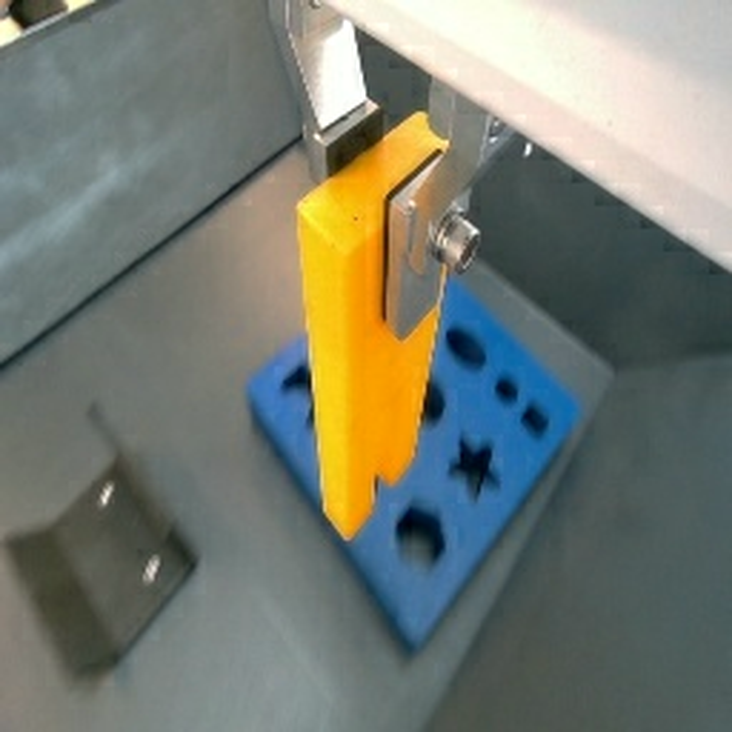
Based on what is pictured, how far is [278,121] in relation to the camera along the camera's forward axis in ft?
2.096

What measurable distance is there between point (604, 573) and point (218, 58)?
2.032 ft

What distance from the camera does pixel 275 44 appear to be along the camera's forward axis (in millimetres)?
632

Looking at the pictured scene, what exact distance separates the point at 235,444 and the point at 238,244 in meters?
0.213

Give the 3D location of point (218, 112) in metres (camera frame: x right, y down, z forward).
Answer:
(-0.185, -0.254, 0.592)

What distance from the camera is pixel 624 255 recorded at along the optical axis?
0.445 metres

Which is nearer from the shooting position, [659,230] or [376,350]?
[376,350]

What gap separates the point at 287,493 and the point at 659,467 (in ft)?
1.071

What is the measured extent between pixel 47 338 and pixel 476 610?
50.4 centimetres

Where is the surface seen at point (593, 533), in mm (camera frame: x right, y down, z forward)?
(196, 104, 368)

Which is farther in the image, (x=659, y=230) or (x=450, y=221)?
(x=659, y=230)

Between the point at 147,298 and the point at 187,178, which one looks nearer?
the point at 147,298

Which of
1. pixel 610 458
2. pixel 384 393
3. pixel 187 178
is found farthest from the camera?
pixel 187 178

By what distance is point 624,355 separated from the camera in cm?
47.9

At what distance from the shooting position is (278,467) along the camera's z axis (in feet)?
1.445

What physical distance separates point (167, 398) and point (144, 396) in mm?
25

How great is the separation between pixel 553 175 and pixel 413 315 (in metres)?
0.390

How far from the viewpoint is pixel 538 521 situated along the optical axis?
1.366ft

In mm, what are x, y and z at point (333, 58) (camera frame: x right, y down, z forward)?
(-7, -65, 125)

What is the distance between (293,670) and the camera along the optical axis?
36.5cm

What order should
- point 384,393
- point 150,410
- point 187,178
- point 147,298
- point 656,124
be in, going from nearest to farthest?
1. point 656,124
2. point 384,393
3. point 150,410
4. point 147,298
5. point 187,178

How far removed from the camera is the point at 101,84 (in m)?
0.521

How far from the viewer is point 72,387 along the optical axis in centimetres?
47.4
